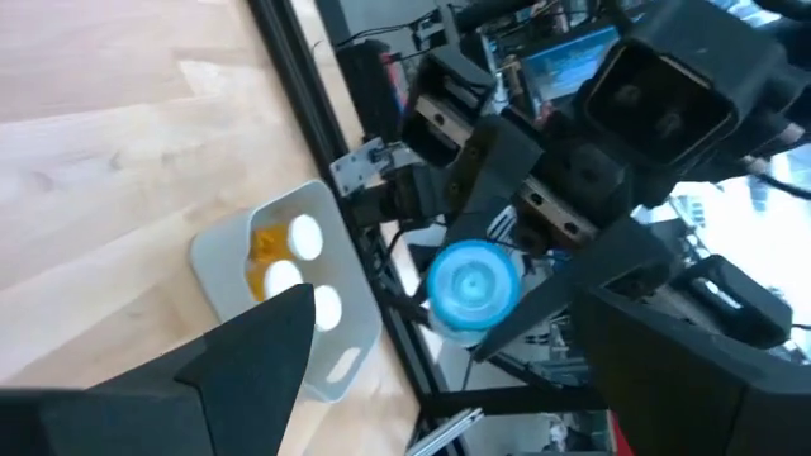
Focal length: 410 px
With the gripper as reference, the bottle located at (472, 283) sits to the right.
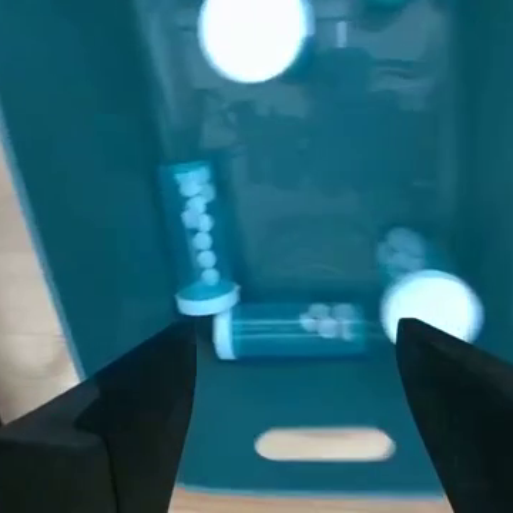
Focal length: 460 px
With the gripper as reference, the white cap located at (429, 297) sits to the right.
